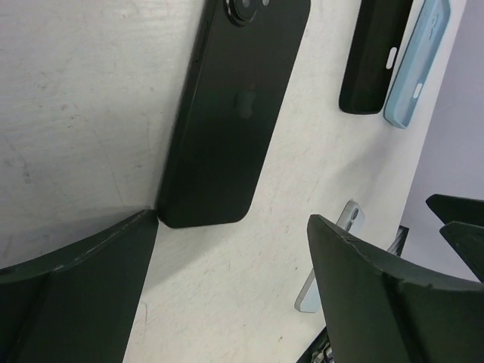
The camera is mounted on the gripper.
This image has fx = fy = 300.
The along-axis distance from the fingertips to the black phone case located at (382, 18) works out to 7 inches.
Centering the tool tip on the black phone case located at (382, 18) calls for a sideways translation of 5 inches to the right.
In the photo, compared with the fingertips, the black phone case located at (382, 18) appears higher.
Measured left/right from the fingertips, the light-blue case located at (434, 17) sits 9 inches to the right.
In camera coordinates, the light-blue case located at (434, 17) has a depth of 13 inches.
